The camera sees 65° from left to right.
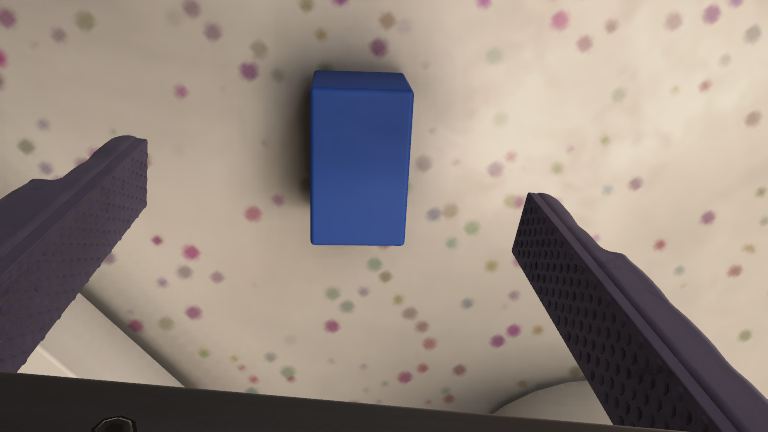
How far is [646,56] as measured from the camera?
11.97 inches

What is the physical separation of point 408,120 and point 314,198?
0.06 metres

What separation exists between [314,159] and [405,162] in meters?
0.04

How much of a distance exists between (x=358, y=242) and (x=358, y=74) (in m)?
0.08

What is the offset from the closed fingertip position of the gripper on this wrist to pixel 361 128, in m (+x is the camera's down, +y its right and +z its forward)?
(-0.032, 0.005, 0.055)

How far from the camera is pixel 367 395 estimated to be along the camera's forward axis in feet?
1.24

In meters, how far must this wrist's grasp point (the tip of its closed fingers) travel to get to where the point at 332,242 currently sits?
0.08

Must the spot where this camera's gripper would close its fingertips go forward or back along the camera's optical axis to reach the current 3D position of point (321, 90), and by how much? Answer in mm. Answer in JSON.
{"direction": "forward", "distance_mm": 47}

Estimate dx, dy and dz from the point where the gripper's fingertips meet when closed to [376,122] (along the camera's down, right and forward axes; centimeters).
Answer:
(-3.5, 1.2, 5.4)

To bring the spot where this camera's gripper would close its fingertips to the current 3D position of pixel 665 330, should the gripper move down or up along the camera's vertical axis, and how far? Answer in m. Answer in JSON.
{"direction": "down", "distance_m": 0.031}

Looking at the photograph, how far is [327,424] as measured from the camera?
0.242ft

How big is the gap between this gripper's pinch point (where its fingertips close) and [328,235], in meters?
0.08

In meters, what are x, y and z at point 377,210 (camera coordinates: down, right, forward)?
(-0.003, -0.003, 0.279)

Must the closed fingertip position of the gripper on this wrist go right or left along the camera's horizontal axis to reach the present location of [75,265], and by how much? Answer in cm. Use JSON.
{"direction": "left", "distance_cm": 6.0}

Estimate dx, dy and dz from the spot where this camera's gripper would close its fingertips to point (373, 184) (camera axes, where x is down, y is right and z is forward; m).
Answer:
(-0.008, 0.010, 0.066)

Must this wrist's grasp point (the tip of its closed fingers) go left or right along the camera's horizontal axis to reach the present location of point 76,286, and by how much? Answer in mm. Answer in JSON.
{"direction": "left", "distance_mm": 61}

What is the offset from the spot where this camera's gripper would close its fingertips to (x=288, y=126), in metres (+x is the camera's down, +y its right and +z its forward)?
(-0.040, -0.034, 0.098)

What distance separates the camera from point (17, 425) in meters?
0.07

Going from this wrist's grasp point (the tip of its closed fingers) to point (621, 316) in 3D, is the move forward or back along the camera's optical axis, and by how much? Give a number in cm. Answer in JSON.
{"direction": "back", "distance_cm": 6.8}

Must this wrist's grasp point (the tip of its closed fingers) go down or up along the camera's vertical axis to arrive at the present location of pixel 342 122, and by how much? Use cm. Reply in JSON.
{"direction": "up", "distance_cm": 3.5}
